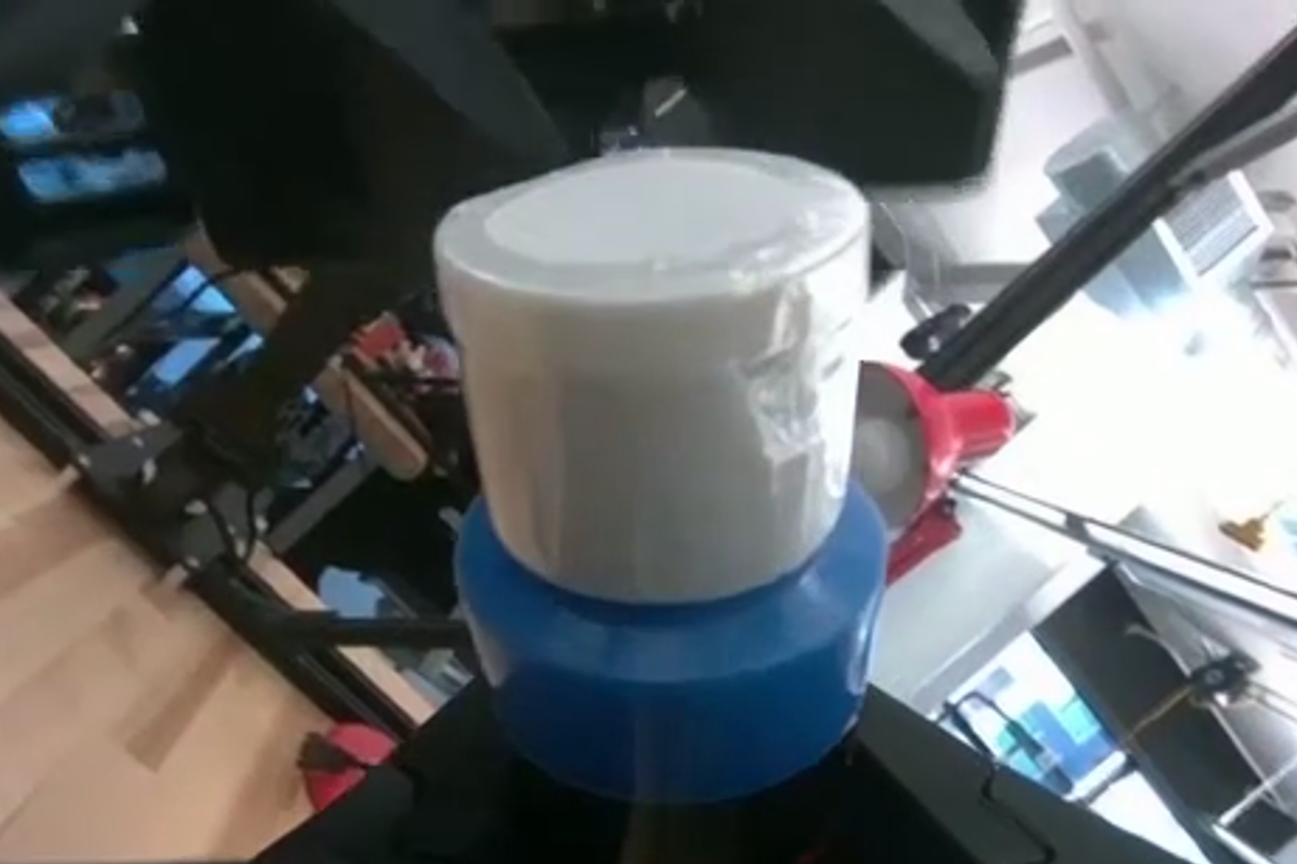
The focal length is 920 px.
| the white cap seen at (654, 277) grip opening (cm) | 2.6 |
